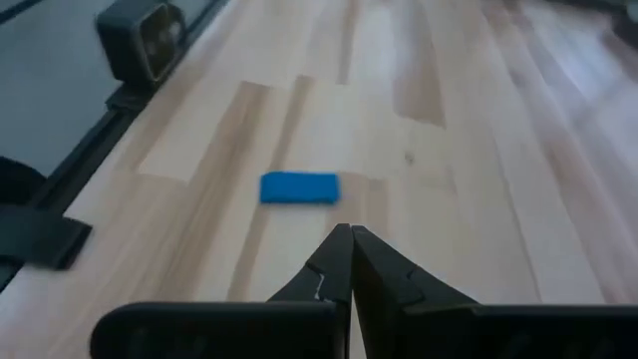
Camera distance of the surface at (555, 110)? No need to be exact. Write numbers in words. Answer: Thirty-three centimetres
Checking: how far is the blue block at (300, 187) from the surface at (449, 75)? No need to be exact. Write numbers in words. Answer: Twenty-three centimetres
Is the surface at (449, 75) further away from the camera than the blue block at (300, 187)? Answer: Yes
